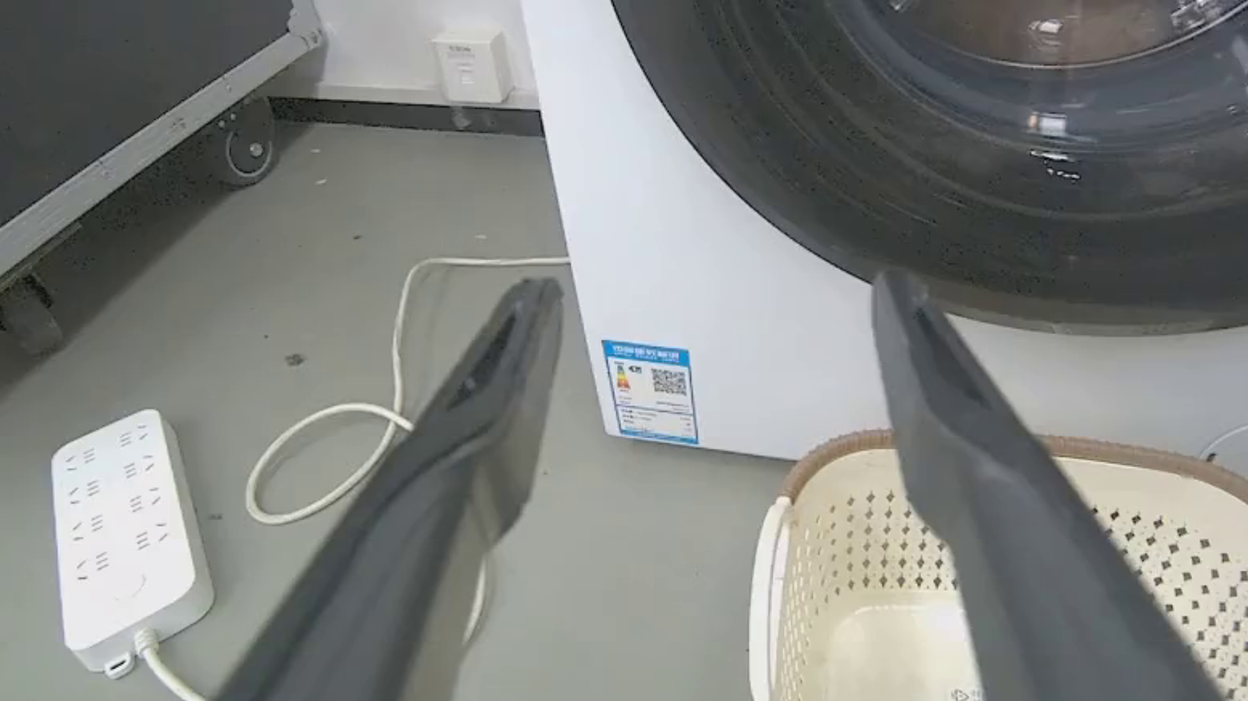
The white power strip located at column 129, row 547 is approximately 11.3 cm in width.
